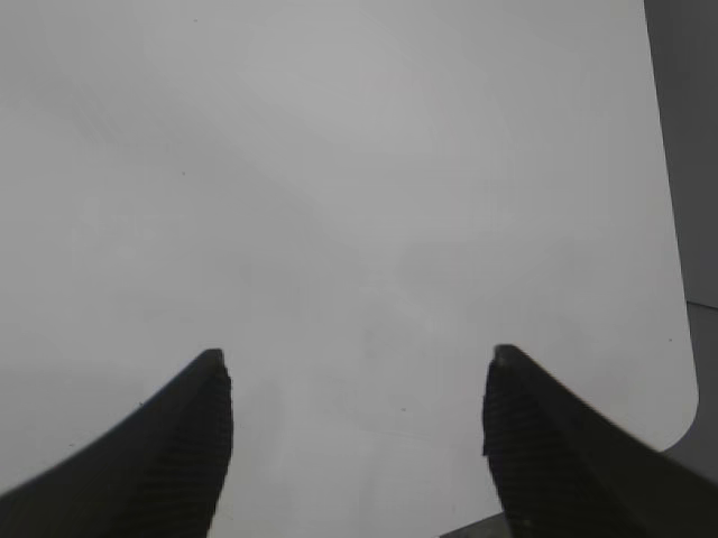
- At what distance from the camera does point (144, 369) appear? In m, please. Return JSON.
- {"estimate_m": 0.244}
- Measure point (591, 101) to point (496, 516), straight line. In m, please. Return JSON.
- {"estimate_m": 0.223}
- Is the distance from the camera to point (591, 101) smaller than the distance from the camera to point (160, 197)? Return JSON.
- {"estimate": false}
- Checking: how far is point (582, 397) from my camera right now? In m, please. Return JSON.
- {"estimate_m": 0.300}
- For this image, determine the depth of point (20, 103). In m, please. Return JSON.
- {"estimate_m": 0.225}
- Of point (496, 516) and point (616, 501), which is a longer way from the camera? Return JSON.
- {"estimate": "point (496, 516)"}
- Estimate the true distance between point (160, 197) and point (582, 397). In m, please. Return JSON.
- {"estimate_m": 0.239}
